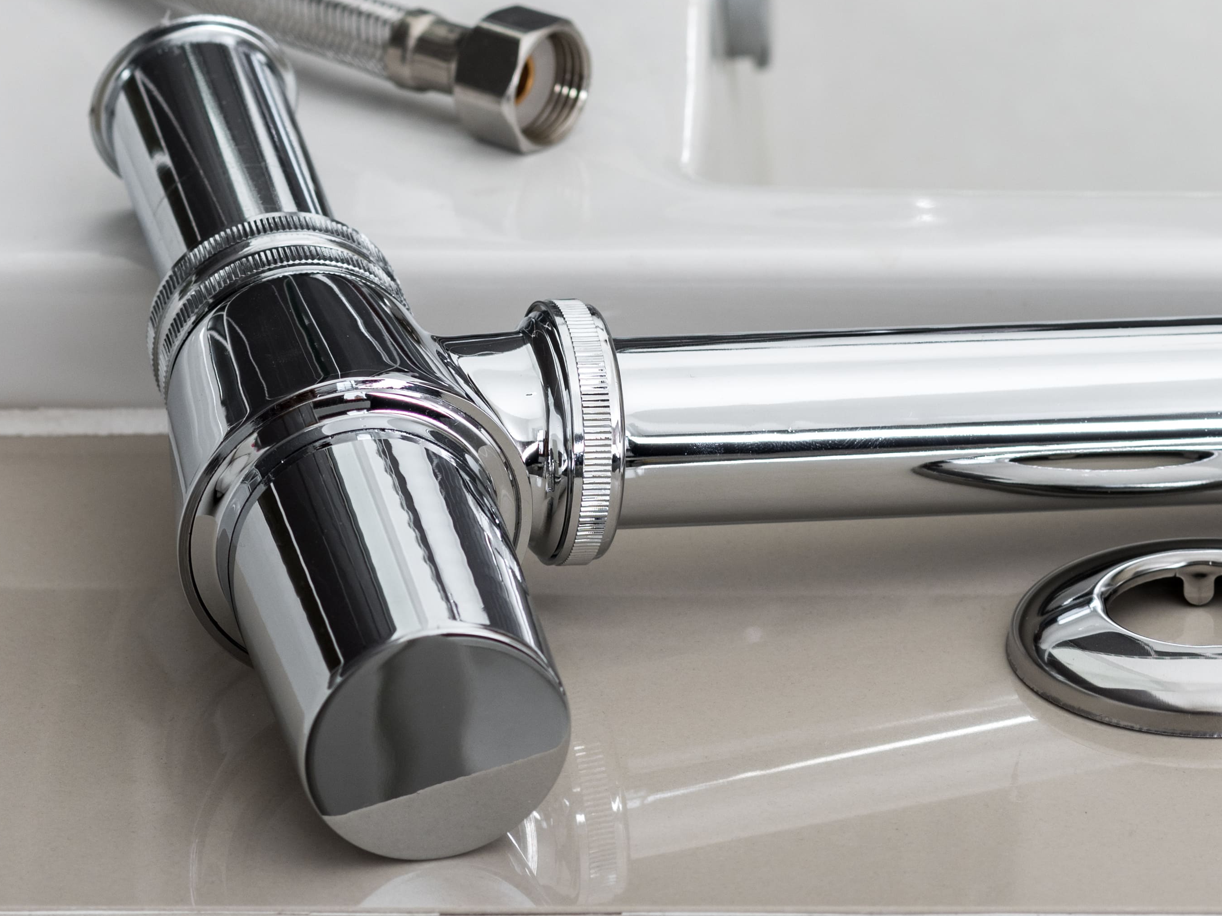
1. How far back from the lens is the hose connector nut @ (494, 72) in inches?
38.1 in.
2. With the gripper opened to 0.4 in, will the hose connector nut @ (494, 72) fit between the fingers? Reply YES or NO.
NO.
